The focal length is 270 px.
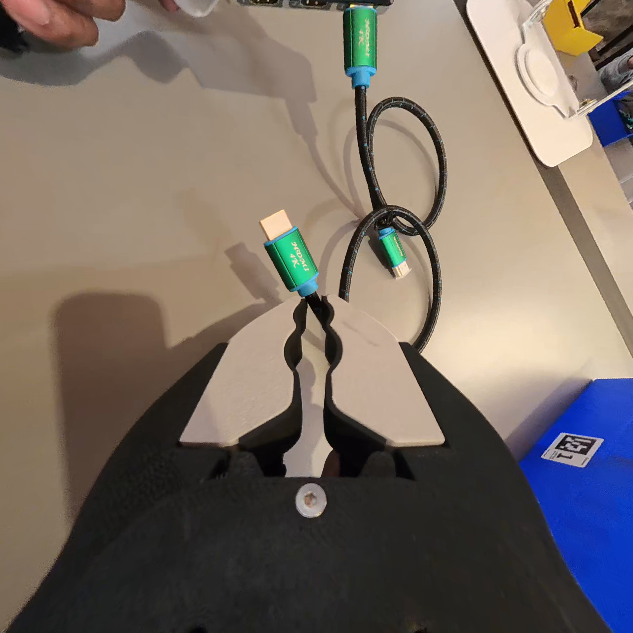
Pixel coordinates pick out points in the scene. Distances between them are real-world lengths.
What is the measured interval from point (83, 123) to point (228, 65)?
0.109 meters

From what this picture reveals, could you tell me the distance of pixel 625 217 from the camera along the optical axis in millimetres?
394

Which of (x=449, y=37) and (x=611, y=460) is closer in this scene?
(x=611, y=460)

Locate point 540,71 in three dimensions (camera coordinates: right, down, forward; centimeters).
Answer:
(28.9, -31.6, 34.3)

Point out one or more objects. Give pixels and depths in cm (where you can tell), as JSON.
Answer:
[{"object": "beige tabletop", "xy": [137, 171], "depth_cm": 16.2}, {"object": "coded white sticker", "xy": [572, 454], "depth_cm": 22.1}, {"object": "black braided cable", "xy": [313, 305]}, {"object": "white tray", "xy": [513, 85], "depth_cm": 32.6}, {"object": "smaller green connector", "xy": [392, 248], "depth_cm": 20.6}, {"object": "blue bin", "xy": [582, 513], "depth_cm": 17.3}]

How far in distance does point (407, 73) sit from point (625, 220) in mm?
401

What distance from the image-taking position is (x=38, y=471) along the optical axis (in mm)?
126

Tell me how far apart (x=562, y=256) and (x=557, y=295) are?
0.053m

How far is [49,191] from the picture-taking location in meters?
0.145

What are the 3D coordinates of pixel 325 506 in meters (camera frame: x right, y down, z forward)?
(0.002, 0.035, 0.049)

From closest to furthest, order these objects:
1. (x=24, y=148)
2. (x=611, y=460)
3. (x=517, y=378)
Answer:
(x=24, y=148) → (x=611, y=460) → (x=517, y=378)

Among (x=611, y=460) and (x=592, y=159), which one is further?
(x=592, y=159)

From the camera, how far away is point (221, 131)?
0.609 ft

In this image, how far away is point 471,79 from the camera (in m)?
0.303

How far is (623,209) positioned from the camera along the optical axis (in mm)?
396

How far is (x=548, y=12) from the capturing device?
4.213ft

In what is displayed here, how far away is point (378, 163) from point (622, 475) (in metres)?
0.296

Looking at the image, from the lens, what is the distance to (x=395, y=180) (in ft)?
0.783
